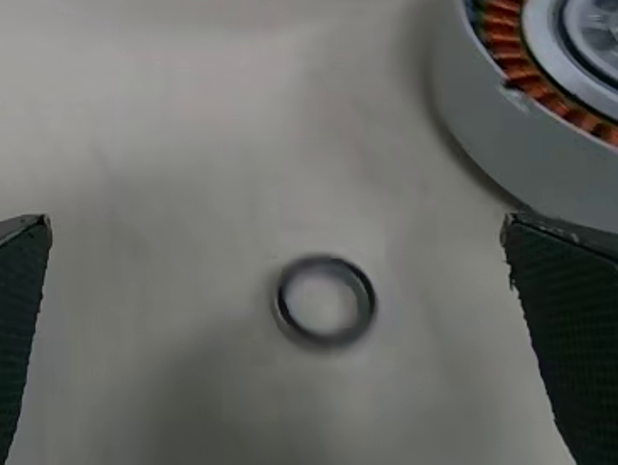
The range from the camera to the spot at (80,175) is 5.8 in.
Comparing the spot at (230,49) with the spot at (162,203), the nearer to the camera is the spot at (162,203).
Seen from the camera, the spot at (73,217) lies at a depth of 5.6 in.
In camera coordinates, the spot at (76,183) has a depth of 5.8 in.
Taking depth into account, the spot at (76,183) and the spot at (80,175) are 0.1 in apart.
